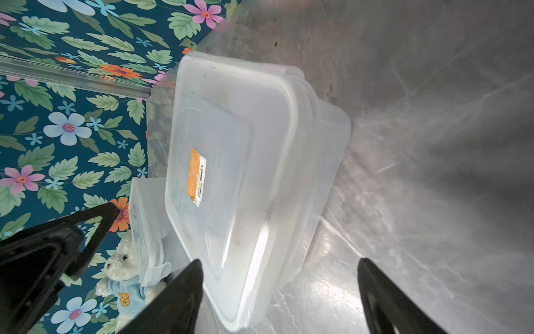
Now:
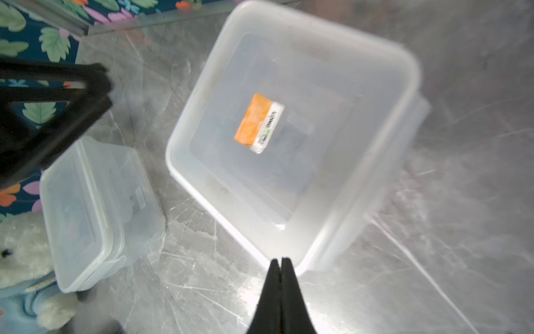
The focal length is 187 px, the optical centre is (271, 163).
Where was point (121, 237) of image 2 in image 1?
[161, 249]
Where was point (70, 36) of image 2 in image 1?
[143, 100]
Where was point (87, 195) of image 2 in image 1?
[142, 218]
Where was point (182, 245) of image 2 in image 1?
hidden
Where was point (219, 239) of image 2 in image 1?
hidden
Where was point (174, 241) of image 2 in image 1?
hidden
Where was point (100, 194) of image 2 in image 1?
[148, 217]
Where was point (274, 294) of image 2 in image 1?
on the gripper
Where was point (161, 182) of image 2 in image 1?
hidden
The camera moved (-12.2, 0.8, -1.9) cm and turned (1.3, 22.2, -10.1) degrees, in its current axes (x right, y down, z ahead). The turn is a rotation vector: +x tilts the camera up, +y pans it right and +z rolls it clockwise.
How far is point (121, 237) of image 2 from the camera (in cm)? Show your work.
Same point in image 1: (161, 249)
Lens distortion: small
Without the rotation = (161, 249) rotated by (-1.3, -22.2, 10.1) degrees = (-1, 256)
Parallax in x = -1 - 121 = -122 px
Pixels from centre = -1 - 271 = -272 px
Depth = (focal length * move right - pixels from centre * move ahead) / parallax = (187 * (-12.2) - (-272) * (-1.9)) / (-122) = (-2281.4 - 516.8) / (-122) = -2798.2 / (-122) = 22.9 cm
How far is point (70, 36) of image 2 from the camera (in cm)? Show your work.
Same point in image 1: (143, 100)
Lens distortion: small, but non-square pixels can throw off triangulation
Depth ~ 46.3 cm
